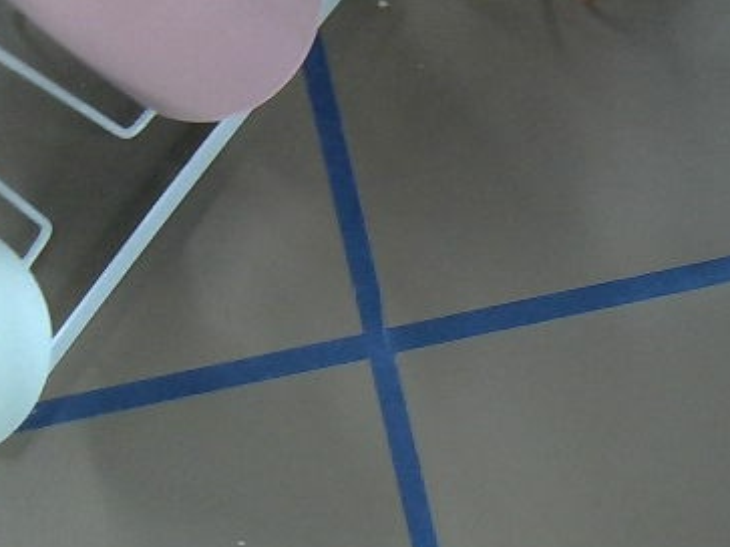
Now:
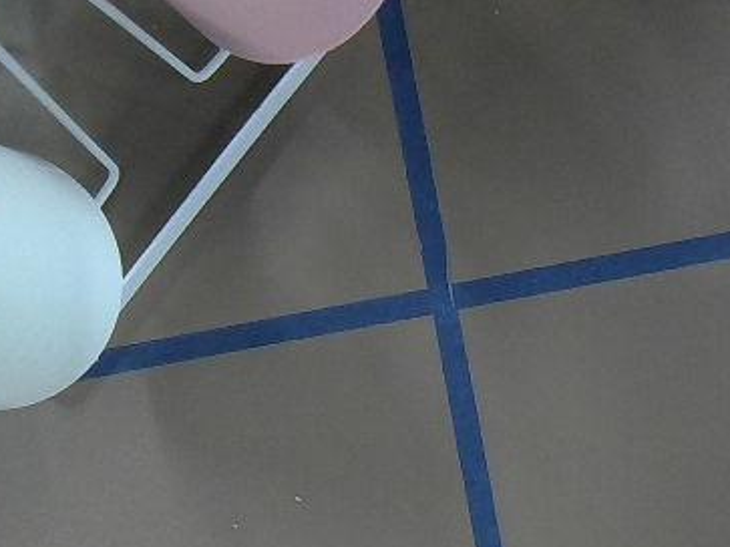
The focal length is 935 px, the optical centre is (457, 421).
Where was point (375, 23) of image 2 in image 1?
[300, 78]
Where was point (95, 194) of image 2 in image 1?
[24, 252]
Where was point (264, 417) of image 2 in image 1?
[204, 465]
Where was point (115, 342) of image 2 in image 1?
[51, 394]
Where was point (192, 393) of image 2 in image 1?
[130, 443]
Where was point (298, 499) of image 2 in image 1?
[240, 545]
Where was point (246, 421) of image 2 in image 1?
[186, 469]
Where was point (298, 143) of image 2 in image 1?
[231, 195]
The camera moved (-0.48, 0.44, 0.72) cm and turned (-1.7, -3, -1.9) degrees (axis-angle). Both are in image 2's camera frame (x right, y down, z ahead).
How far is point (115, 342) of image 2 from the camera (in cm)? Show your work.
Match in image 1: (51, 394)
Lens distortion: small
Without the rotation = (51, 394) rotated by (1.7, 3, 1.9) degrees = (109, 355)
Disparity in y = 355 − 342 = 13 px
Pixels from centre = 355 − 421 = -66 px
Depth = (focal length × move down − pixels from centre × move ahead) ÷ disparity = (935 × 0.44 − (-66) × 0.72) ÷ 13 = (411.4 − (-47.52)) ÷ 13 = 458.92 ÷ 13 = 35.3 cm
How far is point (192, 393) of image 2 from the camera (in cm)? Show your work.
Match in image 1: (130, 443)
Lens distortion: small
Without the rotation = (130, 443) rotated by (1.7, 3, 1.9) degrees = (184, 405)
Disparity in y = 405 − 393 = 12 px
Pixels from centre = 405 − 421 = -16 px
Depth = (focal length × move down − pixels from centre × move ahead) ÷ disparity = (935 × 0.44 − (-16) × 0.72) ÷ 12 = (411.4 − (-11.52)) ÷ 12 = 422.92 ÷ 12 = 35.2 cm
